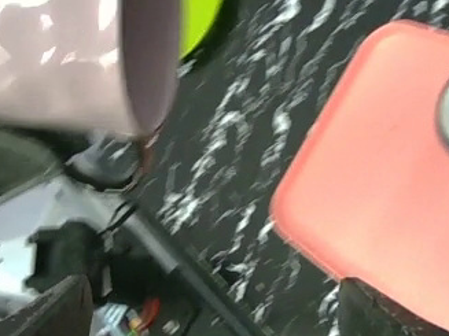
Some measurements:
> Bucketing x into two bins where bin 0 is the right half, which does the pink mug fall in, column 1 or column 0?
column 1
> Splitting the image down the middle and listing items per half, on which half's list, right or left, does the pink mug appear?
left
